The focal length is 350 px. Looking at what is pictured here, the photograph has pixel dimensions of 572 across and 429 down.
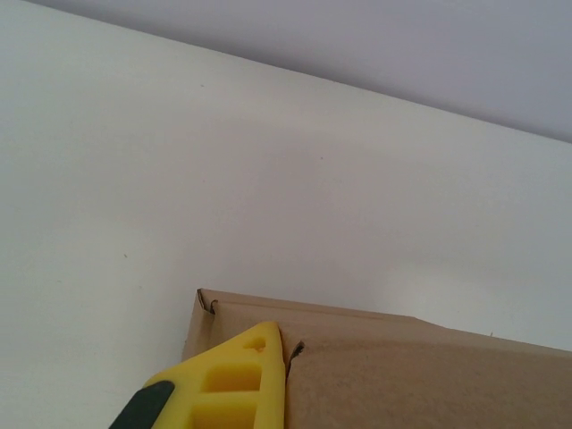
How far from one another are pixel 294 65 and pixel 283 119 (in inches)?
2.97

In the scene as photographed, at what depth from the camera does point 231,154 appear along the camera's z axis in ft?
1.01

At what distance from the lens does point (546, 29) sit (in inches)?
13.10

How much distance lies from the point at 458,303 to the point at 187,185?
0.27 m

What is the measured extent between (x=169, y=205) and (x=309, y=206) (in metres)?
0.12

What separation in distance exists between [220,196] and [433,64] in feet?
0.90

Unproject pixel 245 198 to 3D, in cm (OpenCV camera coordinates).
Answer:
(-3.2, -1.3, 29.5)

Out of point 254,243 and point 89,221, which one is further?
point 254,243

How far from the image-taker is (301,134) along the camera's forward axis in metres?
0.34

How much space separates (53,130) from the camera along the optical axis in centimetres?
26.4

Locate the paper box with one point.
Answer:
(430, 375)

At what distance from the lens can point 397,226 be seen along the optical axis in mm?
337

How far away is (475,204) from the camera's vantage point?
0.39 m

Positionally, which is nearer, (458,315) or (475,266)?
(458,315)

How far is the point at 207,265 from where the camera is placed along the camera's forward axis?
261 millimetres

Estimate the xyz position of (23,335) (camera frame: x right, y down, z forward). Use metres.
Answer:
(-0.155, 0.073, 0.208)

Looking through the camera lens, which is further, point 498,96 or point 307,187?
point 498,96

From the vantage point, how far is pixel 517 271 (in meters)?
0.36
